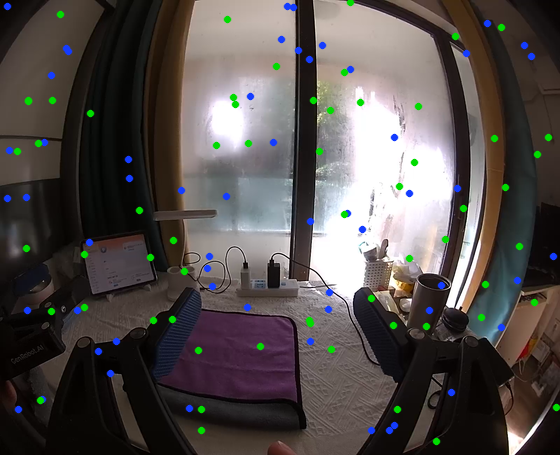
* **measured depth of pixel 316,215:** 792 millimeters
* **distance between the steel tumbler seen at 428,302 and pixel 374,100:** 761 millimeters
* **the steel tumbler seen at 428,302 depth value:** 348 millimeters
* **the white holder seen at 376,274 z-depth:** 603 millimeters
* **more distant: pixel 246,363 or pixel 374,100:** pixel 374,100
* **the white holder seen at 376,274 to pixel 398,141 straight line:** 558 millimeters
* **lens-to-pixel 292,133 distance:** 749 millimeters
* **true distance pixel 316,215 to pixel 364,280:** 300 millimeters
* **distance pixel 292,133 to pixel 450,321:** 793 millimeters
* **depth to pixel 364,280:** 612 millimeters
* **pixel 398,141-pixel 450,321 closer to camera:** pixel 450,321
